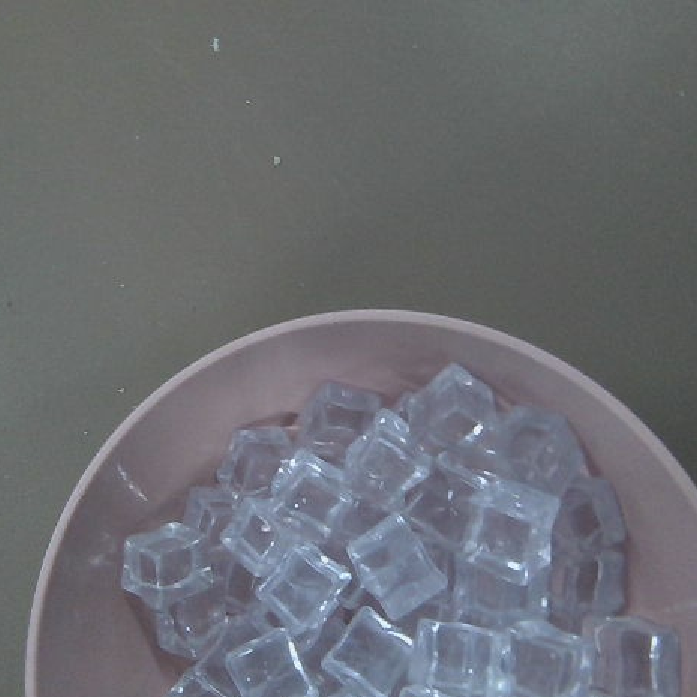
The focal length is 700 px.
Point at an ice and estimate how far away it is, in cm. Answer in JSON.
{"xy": [396, 570], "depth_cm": 22.7}
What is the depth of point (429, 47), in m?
0.32
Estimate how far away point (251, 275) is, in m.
0.32
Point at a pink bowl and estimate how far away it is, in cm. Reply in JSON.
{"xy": [93, 663], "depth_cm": 22.5}
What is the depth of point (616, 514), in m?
0.22
